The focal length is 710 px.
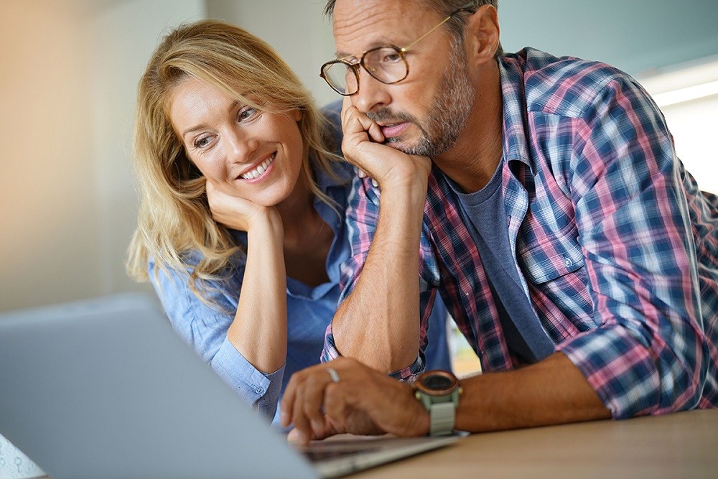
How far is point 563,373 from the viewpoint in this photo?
94 centimetres

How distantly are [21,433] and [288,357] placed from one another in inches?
46.2

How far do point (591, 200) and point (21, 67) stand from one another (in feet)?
7.20

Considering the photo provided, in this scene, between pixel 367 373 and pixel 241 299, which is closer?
pixel 367 373

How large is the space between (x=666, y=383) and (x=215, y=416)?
0.65 metres

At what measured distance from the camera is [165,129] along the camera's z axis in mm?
1802

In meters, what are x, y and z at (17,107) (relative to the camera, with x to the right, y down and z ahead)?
(-1.23, -0.48, 2.55)

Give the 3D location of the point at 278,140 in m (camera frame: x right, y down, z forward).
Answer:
(-0.19, -0.24, 1.71)

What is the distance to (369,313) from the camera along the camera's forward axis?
1386mm

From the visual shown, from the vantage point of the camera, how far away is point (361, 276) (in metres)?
1.42

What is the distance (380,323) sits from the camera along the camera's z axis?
1367mm

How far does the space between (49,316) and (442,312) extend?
160cm

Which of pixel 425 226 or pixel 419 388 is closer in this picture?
pixel 419 388

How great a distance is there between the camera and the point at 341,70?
2744 mm

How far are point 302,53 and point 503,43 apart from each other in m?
1.09

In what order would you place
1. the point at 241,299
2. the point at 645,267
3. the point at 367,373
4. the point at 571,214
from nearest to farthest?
the point at 367,373 < the point at 645,267 < the point at 571,214 < the point at 241,299

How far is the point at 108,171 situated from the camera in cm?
279

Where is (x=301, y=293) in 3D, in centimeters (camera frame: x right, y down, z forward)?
(-15, 14, 187)

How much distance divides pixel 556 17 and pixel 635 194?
57.7 inches

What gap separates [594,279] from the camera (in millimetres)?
1118

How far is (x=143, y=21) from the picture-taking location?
2.86 meters

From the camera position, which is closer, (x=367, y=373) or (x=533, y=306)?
(x=367, y=373)

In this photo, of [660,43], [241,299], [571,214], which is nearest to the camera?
[571,214]
